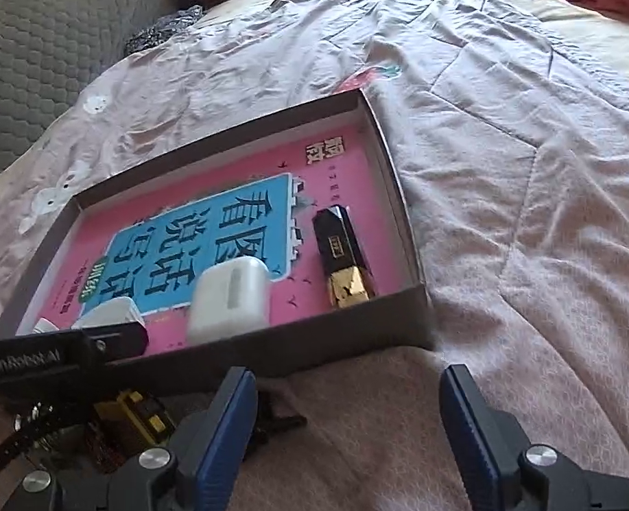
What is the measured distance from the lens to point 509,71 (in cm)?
34.1

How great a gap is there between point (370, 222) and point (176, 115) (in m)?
0.414

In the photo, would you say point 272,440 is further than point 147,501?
Yes

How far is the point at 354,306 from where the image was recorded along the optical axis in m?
0.162

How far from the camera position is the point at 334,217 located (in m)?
0.222

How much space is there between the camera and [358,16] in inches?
25.25

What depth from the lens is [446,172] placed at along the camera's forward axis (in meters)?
0.260

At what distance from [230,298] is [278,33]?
64.4 cm

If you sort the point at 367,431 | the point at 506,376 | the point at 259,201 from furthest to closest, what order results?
the point at 259,201 → the point at 367,431 → the point at 506,376

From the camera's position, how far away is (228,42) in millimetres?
762

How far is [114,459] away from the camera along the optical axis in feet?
0.591

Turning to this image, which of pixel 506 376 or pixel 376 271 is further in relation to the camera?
pixel 376 271

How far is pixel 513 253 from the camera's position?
206 millimetres

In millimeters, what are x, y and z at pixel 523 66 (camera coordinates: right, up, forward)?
(204, 192, 353)

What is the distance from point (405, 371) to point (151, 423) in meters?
0.113

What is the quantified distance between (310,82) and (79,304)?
0.347m

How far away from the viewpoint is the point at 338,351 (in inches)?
7.07

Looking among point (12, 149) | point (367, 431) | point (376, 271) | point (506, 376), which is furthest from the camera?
point (12, 149)

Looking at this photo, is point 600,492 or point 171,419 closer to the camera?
point 600,492

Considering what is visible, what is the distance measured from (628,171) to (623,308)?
0.375 feet

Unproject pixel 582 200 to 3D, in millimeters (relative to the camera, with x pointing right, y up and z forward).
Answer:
(150, 32, 202)

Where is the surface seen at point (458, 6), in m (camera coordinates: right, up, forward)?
(0.215, 0.390, 0.545)

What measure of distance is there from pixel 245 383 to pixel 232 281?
0.353 ft
